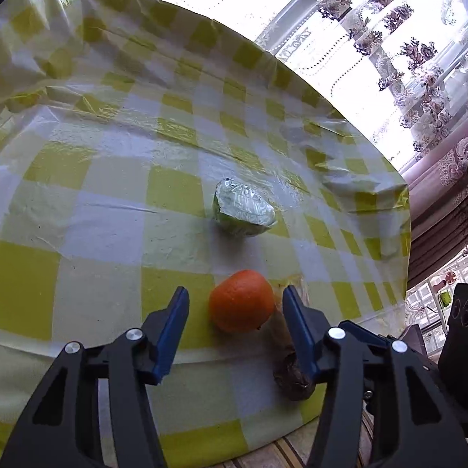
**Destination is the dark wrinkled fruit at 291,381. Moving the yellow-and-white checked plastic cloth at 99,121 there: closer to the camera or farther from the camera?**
Closer

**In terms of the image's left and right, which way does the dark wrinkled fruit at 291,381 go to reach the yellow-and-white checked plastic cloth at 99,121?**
Left

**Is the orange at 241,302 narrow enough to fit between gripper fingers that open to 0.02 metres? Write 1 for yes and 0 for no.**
0

